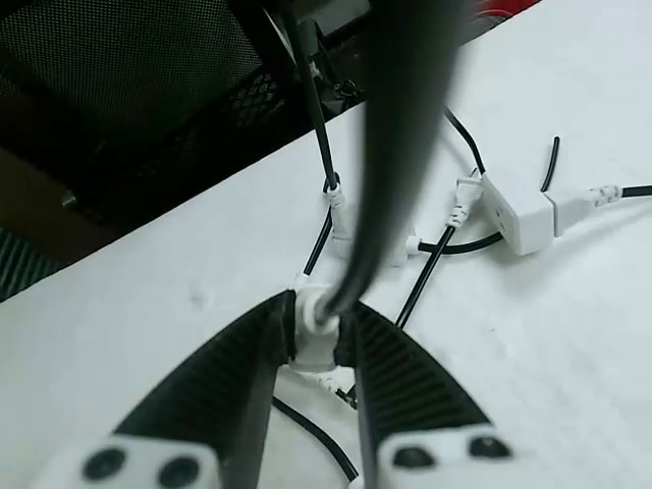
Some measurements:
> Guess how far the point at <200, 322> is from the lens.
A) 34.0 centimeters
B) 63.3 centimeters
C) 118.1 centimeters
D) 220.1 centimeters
A) 34.0 centimeters
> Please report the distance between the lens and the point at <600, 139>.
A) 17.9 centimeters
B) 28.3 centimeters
B) 28.3 centimeters
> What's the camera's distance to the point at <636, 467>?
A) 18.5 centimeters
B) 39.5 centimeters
A) 18.5 centimeters
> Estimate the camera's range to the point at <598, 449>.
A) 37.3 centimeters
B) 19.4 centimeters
B) 19.4 centimeters
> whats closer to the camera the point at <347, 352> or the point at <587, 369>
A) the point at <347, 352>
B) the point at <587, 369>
A) the point at <347, 352>
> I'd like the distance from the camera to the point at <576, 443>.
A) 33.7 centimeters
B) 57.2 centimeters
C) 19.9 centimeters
C) 19.9 centimeters
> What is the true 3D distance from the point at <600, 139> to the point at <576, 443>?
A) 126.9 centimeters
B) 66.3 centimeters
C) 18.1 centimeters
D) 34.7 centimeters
C) 18.1 centimeters
